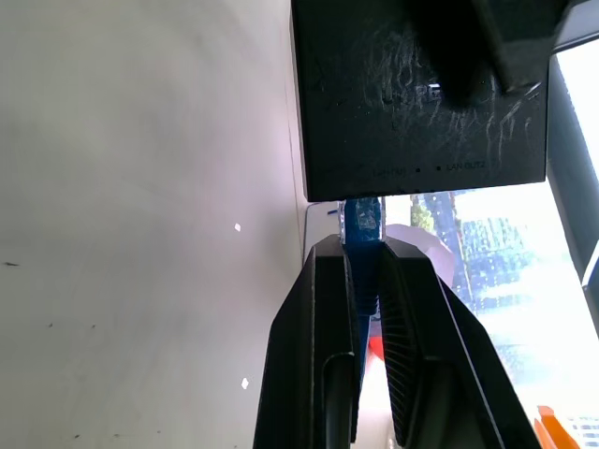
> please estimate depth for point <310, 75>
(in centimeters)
7 centimeters
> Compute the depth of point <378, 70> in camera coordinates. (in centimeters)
7 centimeters
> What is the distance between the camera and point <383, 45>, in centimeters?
7 centimeters
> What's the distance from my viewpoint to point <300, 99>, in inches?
3 inches
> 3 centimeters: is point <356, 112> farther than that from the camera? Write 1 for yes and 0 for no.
1
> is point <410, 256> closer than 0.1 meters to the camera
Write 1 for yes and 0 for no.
1
